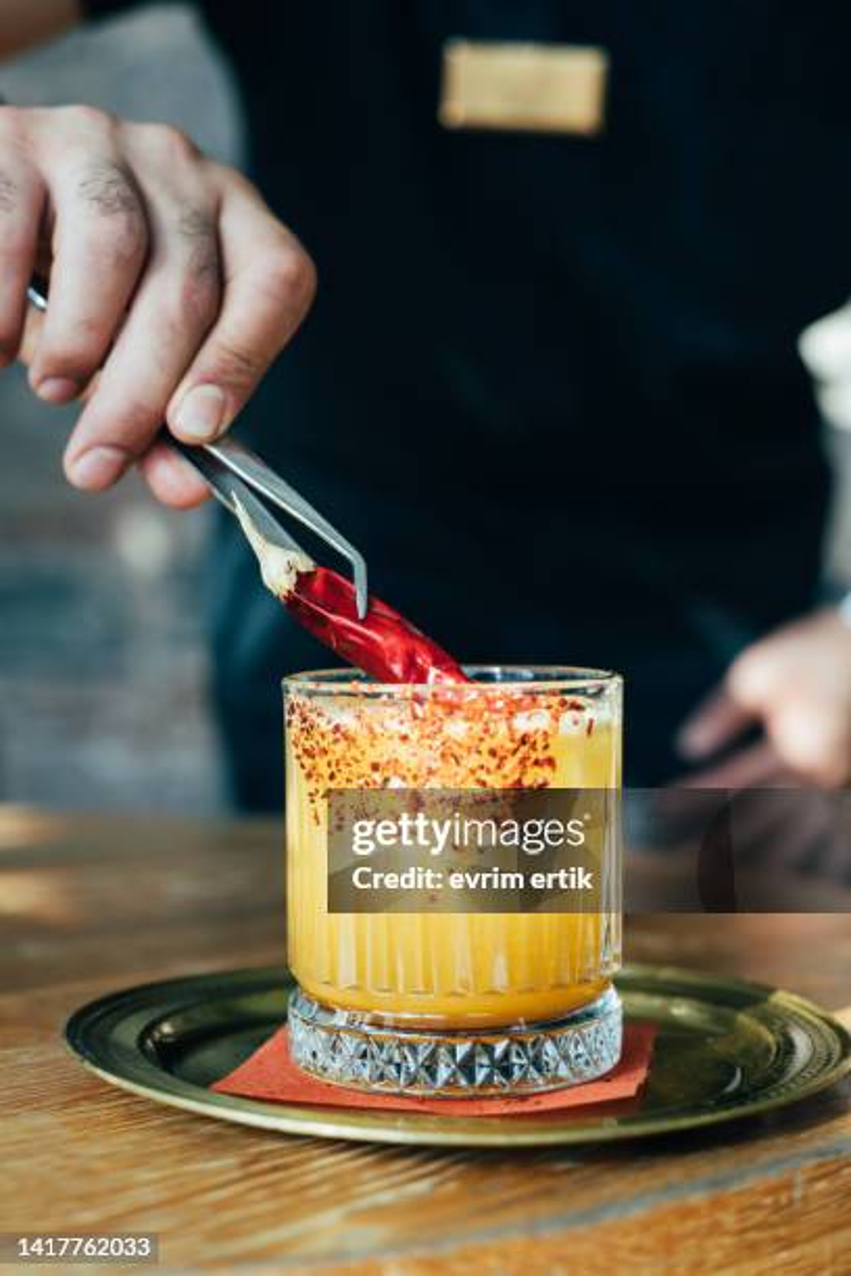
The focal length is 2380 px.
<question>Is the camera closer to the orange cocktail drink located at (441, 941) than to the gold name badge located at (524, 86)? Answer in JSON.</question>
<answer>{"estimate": true}</answer>
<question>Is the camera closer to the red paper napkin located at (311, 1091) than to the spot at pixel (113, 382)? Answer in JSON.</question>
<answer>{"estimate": true}</answer>
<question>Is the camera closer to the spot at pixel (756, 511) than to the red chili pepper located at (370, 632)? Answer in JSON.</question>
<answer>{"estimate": false}</answer>
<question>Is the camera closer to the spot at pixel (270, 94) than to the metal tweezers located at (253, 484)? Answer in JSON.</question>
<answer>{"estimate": false}</answer>
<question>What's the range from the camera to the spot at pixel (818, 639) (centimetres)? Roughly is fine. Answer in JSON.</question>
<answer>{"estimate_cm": 100}</answer>
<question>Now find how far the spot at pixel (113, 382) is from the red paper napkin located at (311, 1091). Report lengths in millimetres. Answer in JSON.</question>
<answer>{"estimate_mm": 205}</answer>
